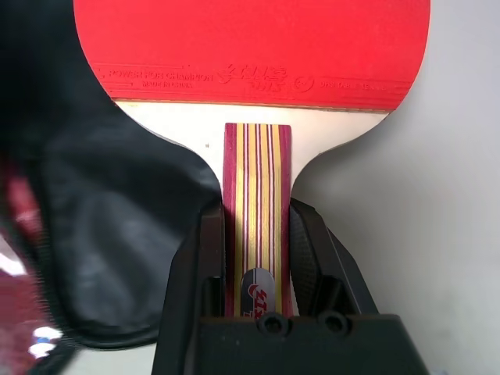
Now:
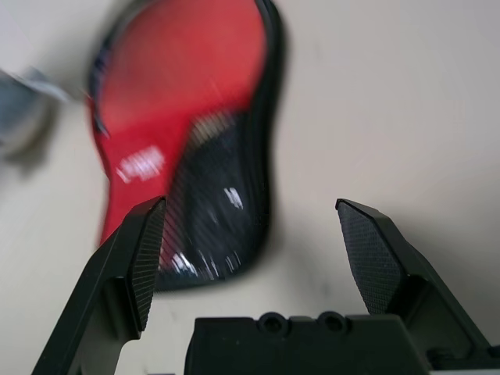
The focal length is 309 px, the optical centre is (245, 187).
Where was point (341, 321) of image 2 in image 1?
on the gripper
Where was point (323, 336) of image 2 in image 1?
on the gripper
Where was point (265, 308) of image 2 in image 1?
hidden
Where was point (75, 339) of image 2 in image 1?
on the gripper
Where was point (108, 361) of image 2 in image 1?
on the gripper
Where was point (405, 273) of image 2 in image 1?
on the gripper
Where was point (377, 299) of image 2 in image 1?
on the gripper
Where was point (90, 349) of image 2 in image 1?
on the gripper
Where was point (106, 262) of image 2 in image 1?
on the gripper
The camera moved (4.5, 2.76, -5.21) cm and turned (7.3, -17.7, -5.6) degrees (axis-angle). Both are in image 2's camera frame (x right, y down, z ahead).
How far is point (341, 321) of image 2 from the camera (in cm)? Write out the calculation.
In image 1: it moves with the camera, so can't triangulate
Estimated depth ≈ 6.3 cm
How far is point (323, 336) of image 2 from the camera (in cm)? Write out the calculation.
In image 1: it moves with the camera, so can't triangulate
Estimated depth ≈ 6.0 cm
